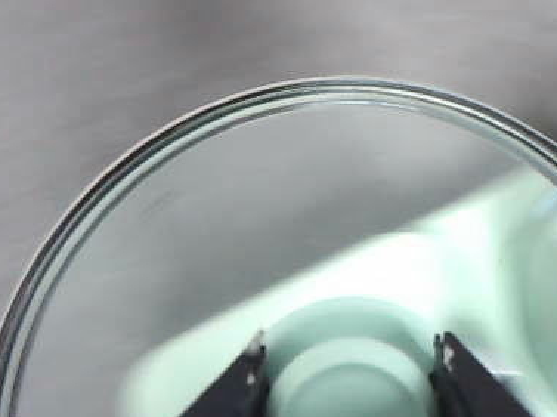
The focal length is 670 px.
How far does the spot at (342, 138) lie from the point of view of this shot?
16.4 inches.
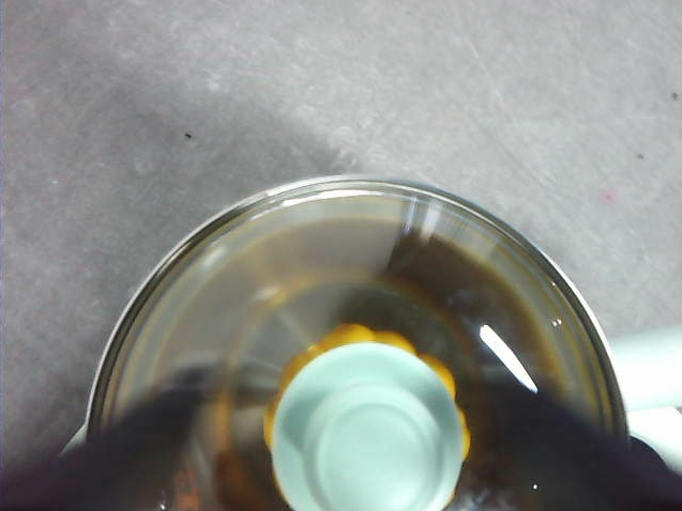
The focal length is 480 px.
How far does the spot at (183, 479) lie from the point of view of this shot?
4.2 inches.
